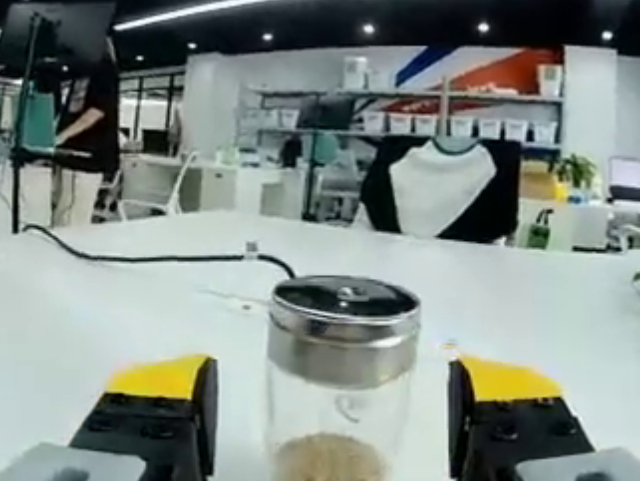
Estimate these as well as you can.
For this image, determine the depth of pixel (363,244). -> 0.86 meters
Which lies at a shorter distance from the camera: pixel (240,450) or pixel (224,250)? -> Pixel (240,450)
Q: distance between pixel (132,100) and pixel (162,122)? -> 0.61 meters
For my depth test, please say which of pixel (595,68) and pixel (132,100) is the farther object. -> Pixel (132,100)
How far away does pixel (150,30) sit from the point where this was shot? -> 4.91 meters
